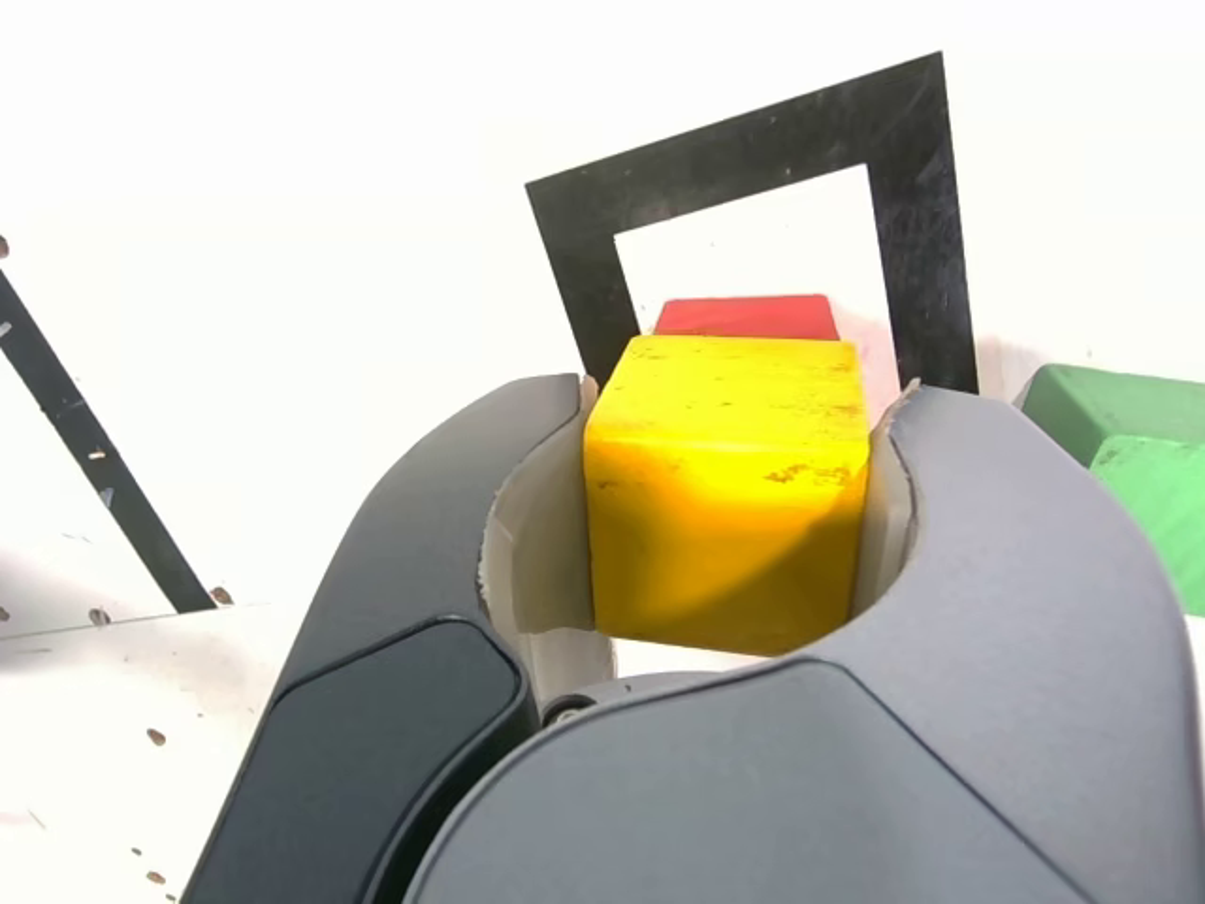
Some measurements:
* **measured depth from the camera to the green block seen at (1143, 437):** 14.1 cm.
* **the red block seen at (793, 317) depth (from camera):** 16.8 cm.
